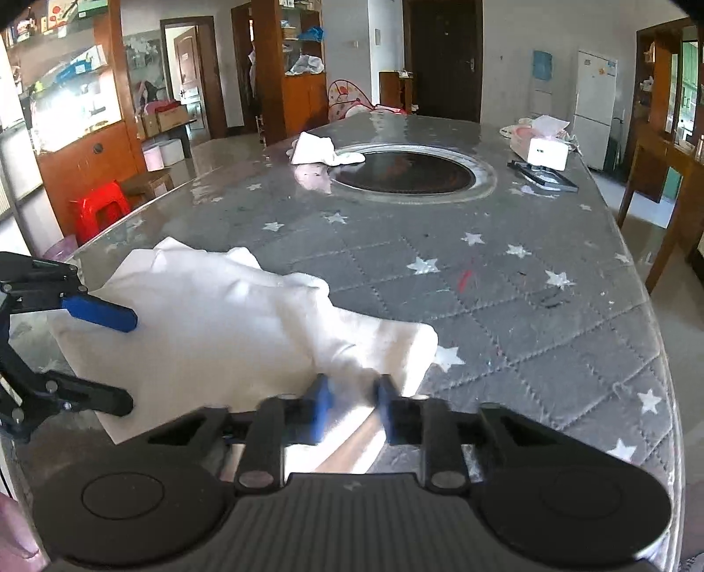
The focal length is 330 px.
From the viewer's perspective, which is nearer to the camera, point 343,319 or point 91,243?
point 343,319

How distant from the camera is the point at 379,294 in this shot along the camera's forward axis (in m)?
0.245

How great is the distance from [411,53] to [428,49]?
25.2 centimetres

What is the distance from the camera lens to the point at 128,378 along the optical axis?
0.159m

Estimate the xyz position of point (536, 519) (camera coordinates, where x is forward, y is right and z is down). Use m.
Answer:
(0.040, 0.032, 0.037)

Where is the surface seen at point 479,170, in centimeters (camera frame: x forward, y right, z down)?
(47.6, 21.0, -22.1)

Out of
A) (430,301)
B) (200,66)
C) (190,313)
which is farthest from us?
(200,66)

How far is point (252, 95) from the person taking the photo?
3471mm

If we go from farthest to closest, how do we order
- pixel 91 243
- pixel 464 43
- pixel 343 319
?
pixel 464 43
pixel 91 243
pixel 343 319

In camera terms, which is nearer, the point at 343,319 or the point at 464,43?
the point at 343,319

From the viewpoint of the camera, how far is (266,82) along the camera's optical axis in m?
2.799

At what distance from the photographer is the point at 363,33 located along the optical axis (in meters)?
2.734

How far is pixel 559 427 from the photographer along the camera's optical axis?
150 mm

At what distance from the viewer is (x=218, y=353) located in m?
0.170

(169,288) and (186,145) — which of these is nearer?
(169,288)

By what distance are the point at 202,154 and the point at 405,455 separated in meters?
4.463

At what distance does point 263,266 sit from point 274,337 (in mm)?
124

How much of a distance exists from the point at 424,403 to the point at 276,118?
12.001ft

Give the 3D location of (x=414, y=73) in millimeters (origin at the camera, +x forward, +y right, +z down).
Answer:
(3591, 865, -3158)

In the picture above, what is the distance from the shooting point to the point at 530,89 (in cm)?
296.1

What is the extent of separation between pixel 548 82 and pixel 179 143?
467.7 cm

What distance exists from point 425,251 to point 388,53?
4235 millimetres

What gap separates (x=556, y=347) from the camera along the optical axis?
194mm
